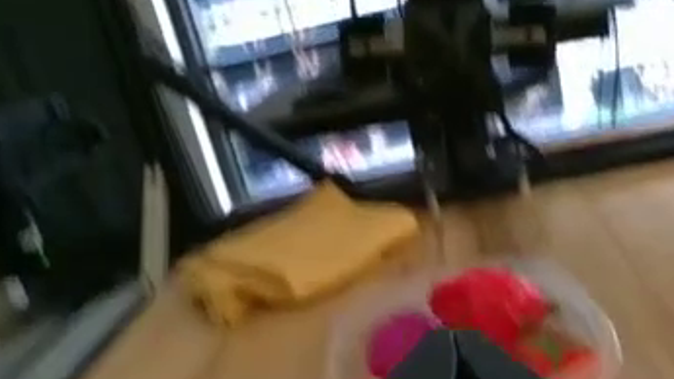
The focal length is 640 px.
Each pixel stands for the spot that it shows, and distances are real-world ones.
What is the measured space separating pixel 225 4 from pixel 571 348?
3.28 meters

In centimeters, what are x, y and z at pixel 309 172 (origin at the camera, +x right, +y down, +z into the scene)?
(-3.0, -1.8, 78.4)

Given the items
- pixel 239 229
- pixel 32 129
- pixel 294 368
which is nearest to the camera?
pixel 294 368

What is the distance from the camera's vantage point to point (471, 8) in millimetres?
550

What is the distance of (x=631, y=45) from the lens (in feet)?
10.15

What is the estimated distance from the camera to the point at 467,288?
0.37 meters

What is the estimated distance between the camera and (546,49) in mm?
564

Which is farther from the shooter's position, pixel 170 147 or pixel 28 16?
pixel 28 16

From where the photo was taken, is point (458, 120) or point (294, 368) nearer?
point (294, 368)

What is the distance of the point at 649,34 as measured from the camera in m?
3.06

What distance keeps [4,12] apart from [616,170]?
304.1cm

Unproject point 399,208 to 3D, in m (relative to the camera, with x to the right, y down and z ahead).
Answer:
(0.078, 0.024, 0.773)

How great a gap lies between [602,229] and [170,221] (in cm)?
50.2

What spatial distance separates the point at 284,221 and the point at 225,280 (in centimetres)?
12.7

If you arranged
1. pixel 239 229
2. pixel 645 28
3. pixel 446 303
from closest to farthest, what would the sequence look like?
1. pixel 446 303
2. pixel 239 229
3. pixel 645 28

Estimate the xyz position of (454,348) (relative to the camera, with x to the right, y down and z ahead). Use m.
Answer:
(0.018, 0.024, 0.093)

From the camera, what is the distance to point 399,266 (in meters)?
0.61

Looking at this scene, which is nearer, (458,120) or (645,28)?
(458,120)

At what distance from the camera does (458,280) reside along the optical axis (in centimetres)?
38.1

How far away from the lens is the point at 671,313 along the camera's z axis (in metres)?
0.43

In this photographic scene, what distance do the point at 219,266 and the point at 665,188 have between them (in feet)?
1.52

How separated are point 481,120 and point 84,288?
535mm

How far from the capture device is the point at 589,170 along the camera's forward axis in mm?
734
